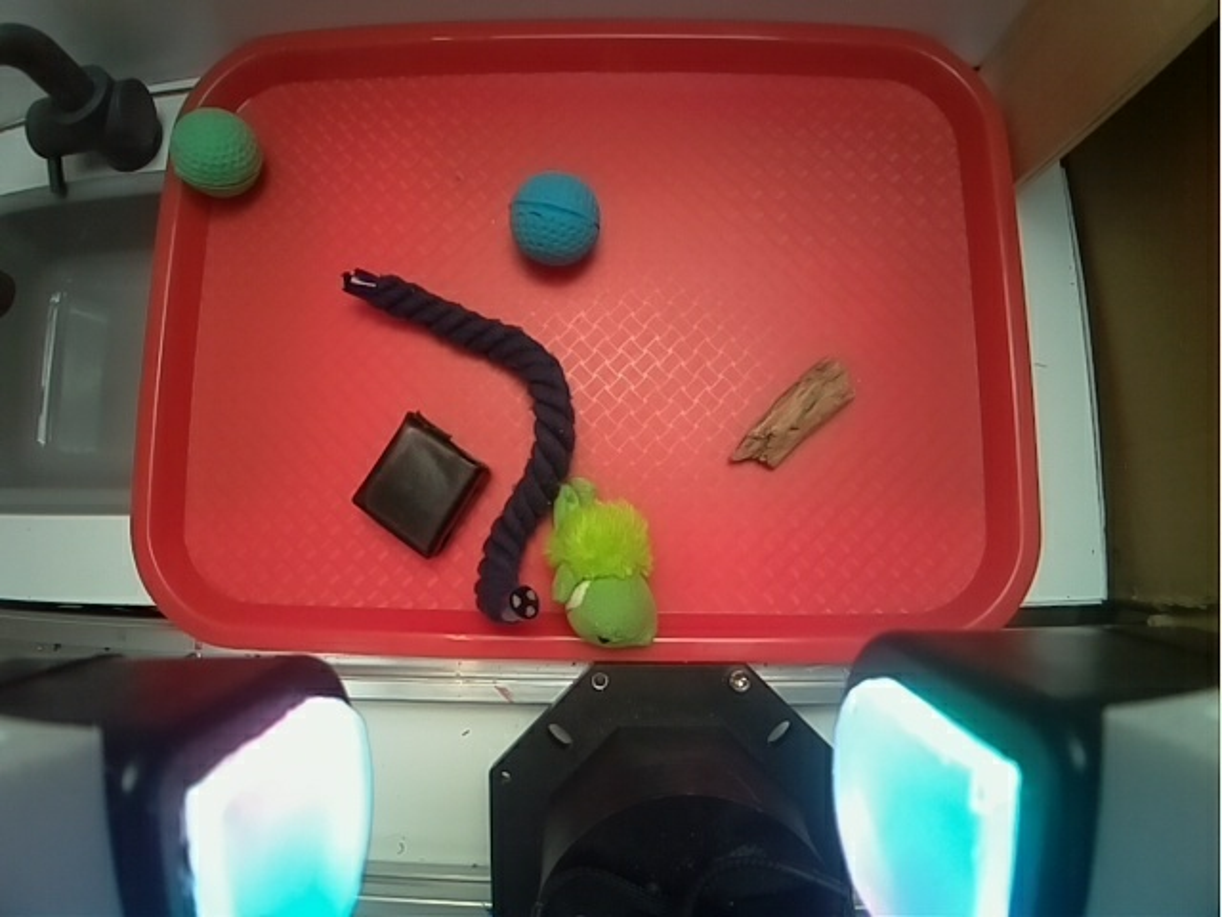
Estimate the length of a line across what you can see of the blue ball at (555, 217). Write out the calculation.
True size: about 4.1 cm
Edges: (555, 172), (555, 266)
Size in pixels = 266 - 172 = 94 px
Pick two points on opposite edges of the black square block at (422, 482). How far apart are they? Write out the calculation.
True size: about 4.7 cm
Edges: (391, 531), (451, 440)
Size in pixels = sqrt((451 - 391)^2 + (531 - 440)^2) = 109 px
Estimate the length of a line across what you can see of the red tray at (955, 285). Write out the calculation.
True size: about 40.6 cm
Edges: (145, 338), (1025, 347)
Size in pixels = sqrt((1025 - 145)^2 + (347 - 338)^2) = 880 px
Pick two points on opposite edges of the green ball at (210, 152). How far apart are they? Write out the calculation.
True size: about 4.2 cm
Edges: (168, 152), (260, 152)
Size in pixels = 260 - 168 = 92 px
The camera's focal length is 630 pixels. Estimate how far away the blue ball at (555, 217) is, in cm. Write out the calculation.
Depth = focal length * true size / size in pixels = 630 * 4.1 / 94 = 27.5 cm
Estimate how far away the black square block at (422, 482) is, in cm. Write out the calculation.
Depth = focal length * true size / size in pixels = 630 * 4.7 / 109 = 27.2 cm
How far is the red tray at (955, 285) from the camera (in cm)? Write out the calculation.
Depth = focal length * true size / size in pixels = 630 * 40.6 / 880 = 29.1 cm
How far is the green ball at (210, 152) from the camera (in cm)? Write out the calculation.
Depth = focal length * true size / size in pixels = 630 * 4.2 / 92 = 28.8 cm
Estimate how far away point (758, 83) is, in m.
0.305
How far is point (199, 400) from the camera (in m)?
0.294
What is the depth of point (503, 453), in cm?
28.7
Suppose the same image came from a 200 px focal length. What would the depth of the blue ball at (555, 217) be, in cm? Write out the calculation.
Depth = focal length * true size / size in pixels = 200 * 4.1 / 94 = 8.7 cm
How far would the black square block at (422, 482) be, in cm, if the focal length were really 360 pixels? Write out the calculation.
Depth = focal length * true size / size in pixels = 360 * 4.7 / 109 = 15.5 cm
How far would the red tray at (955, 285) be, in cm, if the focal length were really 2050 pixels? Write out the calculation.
Depth = focal length * true size / size in pixels = 2050 * 40.6 / 880 = 94.6 cm
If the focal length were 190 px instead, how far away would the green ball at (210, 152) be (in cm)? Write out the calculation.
Depth = focal length * true size / size in pixels = 190 * 4.2 / 92 = 8.7 cm
